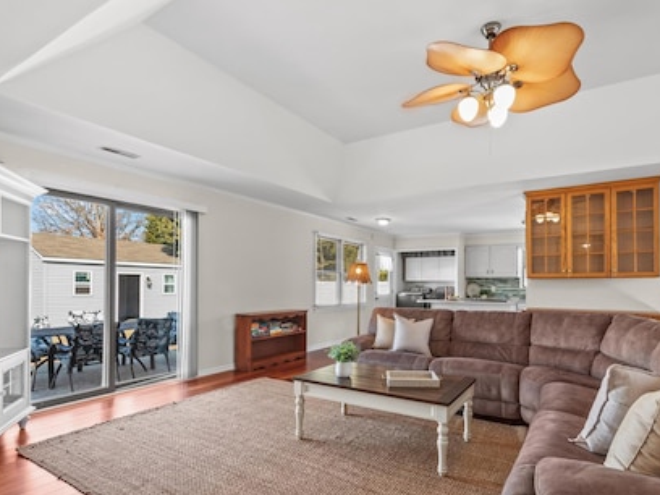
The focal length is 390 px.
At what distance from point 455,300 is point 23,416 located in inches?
261

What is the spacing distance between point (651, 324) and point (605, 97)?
2.20 metres

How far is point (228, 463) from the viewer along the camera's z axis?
8.05 ft

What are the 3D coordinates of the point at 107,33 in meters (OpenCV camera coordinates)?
(-1.32, -1.27, 2.76)

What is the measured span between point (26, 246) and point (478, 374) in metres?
3.85

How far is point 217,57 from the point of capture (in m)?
3.68

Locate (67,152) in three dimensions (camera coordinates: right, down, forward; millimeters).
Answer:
(-2371, -815, 4060)

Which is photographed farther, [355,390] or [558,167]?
[558,167]

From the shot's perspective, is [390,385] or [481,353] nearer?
[390,385]

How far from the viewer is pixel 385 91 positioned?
4.01m

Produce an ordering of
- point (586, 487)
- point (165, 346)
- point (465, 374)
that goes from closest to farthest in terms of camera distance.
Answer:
point (586, 487)
point (465, 374)
point (165, 346)

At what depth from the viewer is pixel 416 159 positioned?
4913 millimetres

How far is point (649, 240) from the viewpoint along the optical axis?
4007 millimetres

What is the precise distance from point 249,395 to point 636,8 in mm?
4463

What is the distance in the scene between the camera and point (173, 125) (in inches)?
148

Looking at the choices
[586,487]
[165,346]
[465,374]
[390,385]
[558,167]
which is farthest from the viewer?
[165,346]

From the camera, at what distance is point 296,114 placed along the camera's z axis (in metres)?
4.67

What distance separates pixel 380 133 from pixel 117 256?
3.32m

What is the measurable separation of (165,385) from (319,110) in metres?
3.50

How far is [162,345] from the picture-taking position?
4864 millimetres

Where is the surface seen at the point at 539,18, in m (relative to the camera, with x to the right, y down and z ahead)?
(1.47, -1.55, 2.80)

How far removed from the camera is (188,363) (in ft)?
15.9

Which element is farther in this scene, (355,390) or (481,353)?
(481,353)
